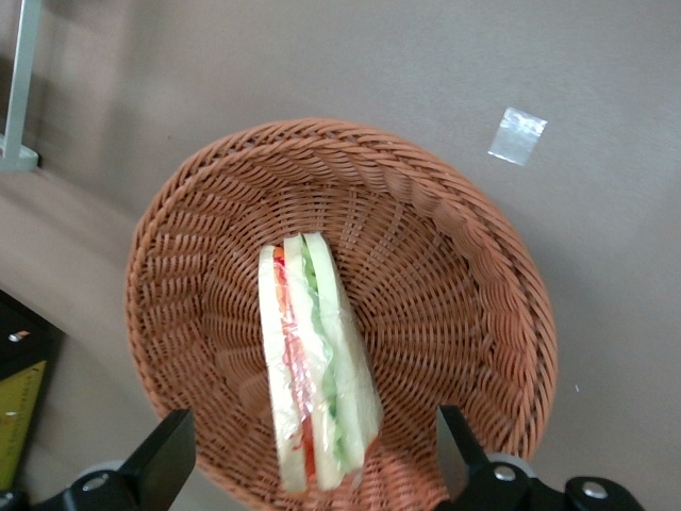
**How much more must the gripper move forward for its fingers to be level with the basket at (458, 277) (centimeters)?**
12.1

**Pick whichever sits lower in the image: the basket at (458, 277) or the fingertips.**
the fingertips

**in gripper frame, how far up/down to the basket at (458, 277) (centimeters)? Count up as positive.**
2.2

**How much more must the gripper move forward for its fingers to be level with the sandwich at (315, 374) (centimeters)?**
5.9

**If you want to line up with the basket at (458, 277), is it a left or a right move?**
right

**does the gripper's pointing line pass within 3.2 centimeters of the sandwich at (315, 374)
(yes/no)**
yes

